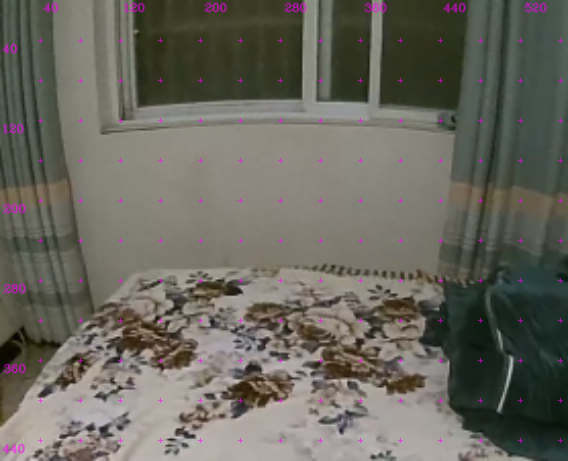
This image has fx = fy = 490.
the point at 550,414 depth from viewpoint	0.83 meters.
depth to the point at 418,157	1.73 meters.
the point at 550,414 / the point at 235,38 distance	1.79 meters.
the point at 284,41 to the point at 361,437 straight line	1.58 meters.
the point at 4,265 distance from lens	2.13 meters.
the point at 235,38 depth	1.96 meters.
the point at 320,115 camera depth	1.86 meters.
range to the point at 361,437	0.89 meters.
